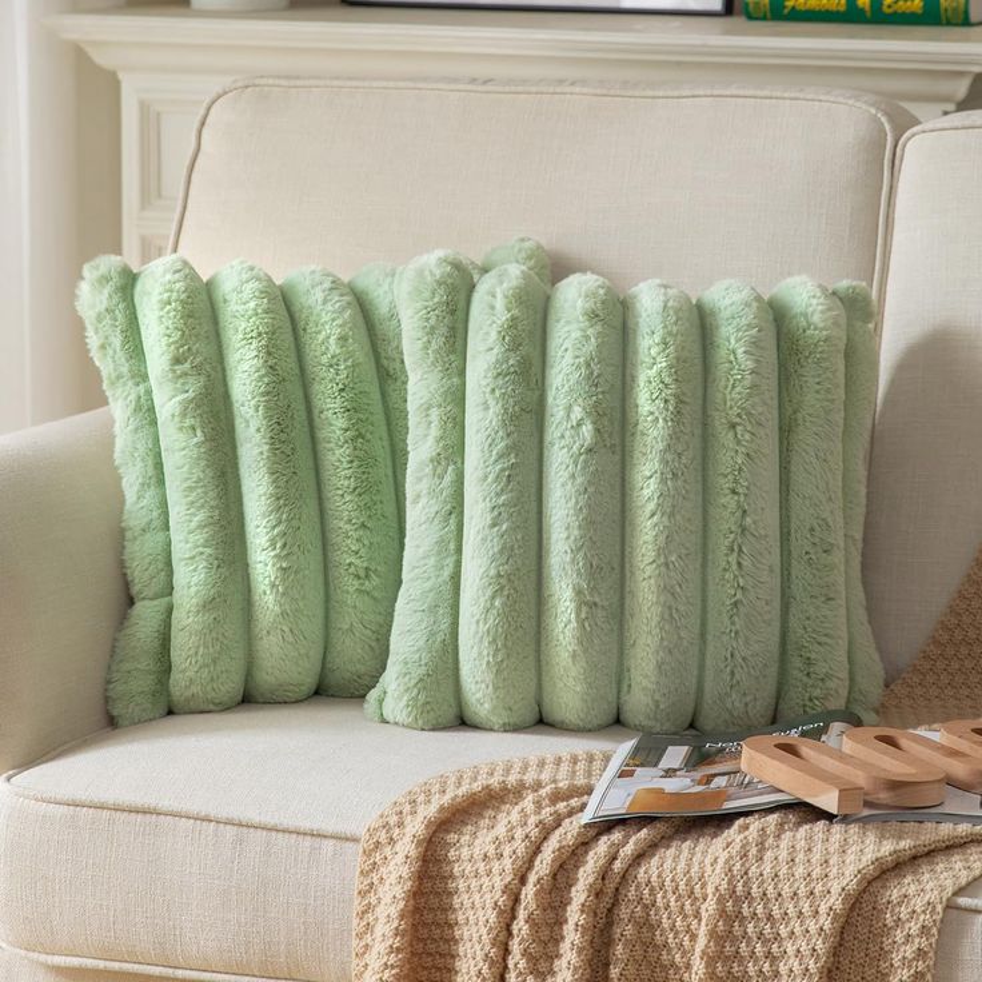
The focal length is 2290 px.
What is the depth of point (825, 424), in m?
2.10
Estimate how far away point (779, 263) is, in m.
2.29
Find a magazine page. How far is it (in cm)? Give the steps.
Pixel: (695, 771)
Edges: (591, 798), (858, 723)
Size in pixels = sqrt((858 - 591)**2 + (798 - 723)**2) = 277 px
Physical size ~ 23.0 cm
Depth = focal length * physical size / size in pixels = 2290 * 23.0 / 277 = 190.1 cm
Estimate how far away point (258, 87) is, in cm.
247.7
